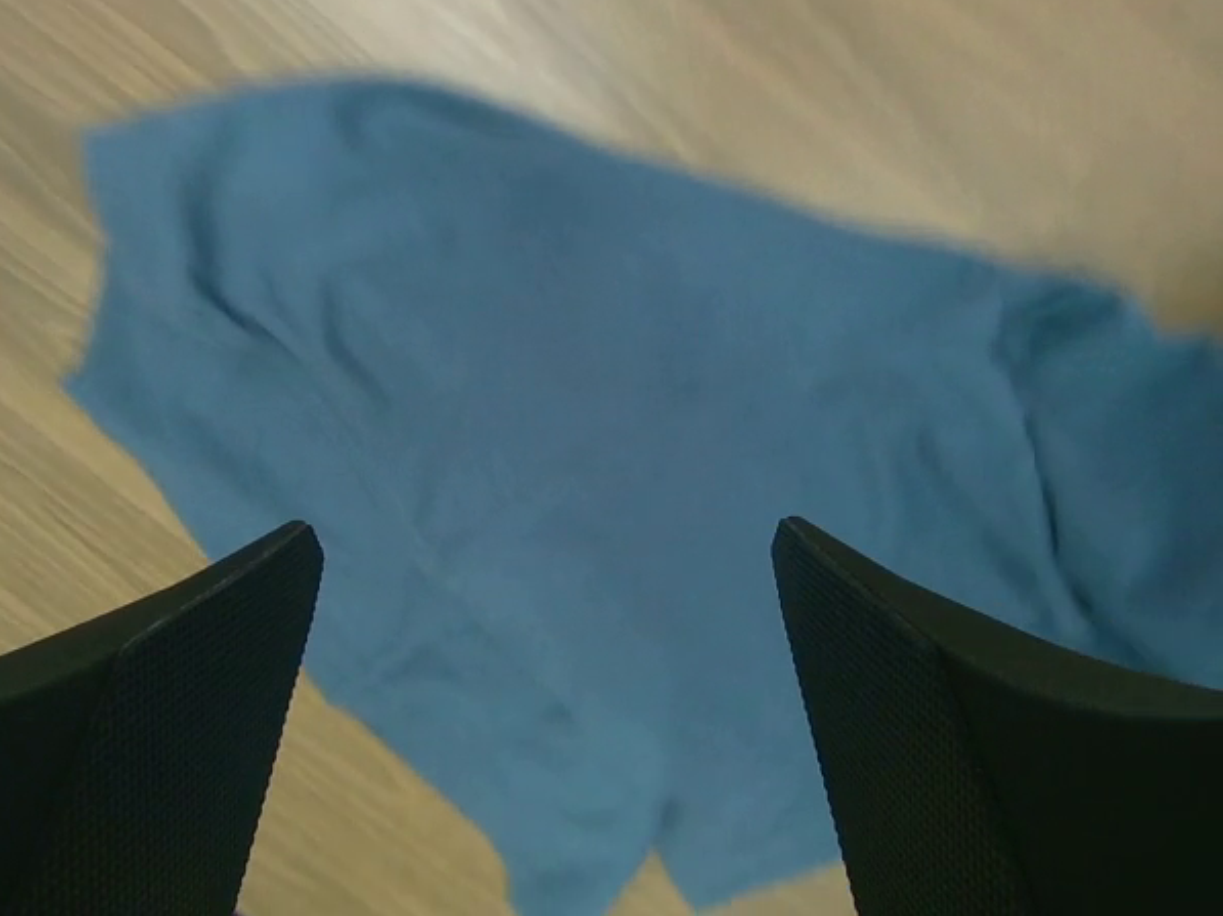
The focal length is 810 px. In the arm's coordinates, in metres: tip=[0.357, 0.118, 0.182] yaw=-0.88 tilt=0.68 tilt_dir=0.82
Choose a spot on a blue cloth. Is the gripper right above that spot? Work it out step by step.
Blue cloth: at (541, 369)
Going straight down, the gripper lands at: (603, 399)
Offset right in the picture ~ -0.024 m
Offset up in the picture ~ 0.011 m
Picture right, in the arm's axes = (cos(yaw), sin(yaw)) = (cos(-0.88), sin(-0.88)) = (0.637, -0.771)
Picture up, in the arm's axes = (-sin(yaw), cos(yaw)) = (0.771, 0.637)
Move = offset right * picture right + offset up * picture up = -0.024 * (0.637, -0.771) + 0.011 * (0.771, 0.637) = (-0.007, 0.026) m
New position = tip + move = (0.357, 0.118) + (-0.007, 0.026) = (0.350, 0.144) m
Distance to move = sqrt((-0.007)**2 + 0.026**2) = 0.027 m
Lined up (within 0.02 m)? 0.027 >= 0.02, so no
